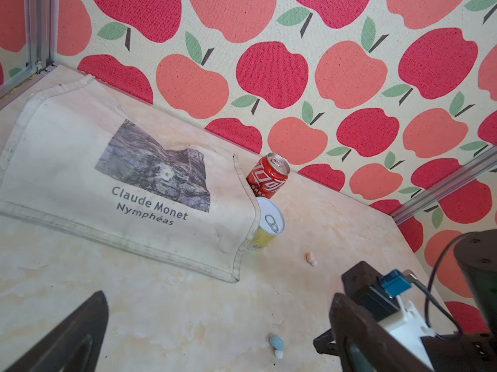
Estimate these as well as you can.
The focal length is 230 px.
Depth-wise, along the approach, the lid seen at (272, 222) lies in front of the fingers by 27.3 cm.
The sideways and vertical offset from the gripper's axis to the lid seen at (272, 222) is 9.8 cm right and 17.9 cm down.
